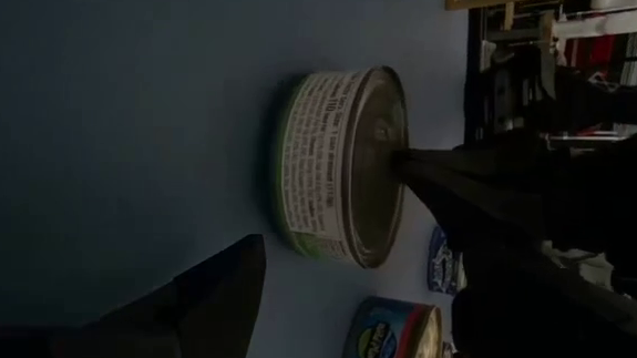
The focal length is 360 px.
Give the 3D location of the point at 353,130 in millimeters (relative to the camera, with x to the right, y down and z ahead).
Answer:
(13, -18, 135)

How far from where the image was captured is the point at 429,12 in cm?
33.3

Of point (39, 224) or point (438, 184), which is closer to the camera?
point (39, 224)

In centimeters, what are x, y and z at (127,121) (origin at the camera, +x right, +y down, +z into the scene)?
(-5.1, -1.5, 9.8)

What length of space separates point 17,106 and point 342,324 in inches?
7.66

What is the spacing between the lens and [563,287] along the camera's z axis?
6.8 cm

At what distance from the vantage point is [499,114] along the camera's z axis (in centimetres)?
23.8

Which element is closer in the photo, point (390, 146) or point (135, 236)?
point (135, 236)

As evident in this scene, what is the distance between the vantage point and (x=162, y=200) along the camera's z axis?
0.11 meters

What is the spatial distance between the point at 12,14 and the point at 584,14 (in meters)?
2.79

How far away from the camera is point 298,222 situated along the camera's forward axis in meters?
0.14

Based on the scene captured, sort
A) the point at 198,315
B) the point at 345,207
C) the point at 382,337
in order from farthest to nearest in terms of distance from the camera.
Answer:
1. the point at 382,337
2. the point at 345,207
3. the point at 198,315

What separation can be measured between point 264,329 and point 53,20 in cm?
12.7

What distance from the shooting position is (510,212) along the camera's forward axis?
0.631 feet

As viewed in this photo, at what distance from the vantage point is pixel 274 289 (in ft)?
0.52

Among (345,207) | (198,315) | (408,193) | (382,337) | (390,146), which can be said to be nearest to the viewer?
(198,315)

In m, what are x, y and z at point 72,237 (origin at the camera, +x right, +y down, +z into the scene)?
(-0.059, 0.014, 0.088)

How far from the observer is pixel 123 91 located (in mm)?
96

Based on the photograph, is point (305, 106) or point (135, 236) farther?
point (305, 106)

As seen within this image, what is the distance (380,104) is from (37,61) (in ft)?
0.39

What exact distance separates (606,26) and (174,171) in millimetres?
2665

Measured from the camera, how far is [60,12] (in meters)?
0.08
